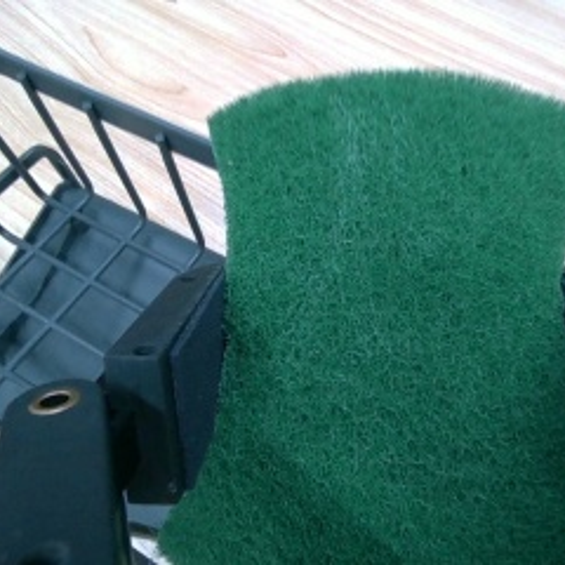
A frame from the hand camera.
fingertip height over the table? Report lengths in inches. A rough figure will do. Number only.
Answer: 4
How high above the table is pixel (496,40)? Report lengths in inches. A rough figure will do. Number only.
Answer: 0
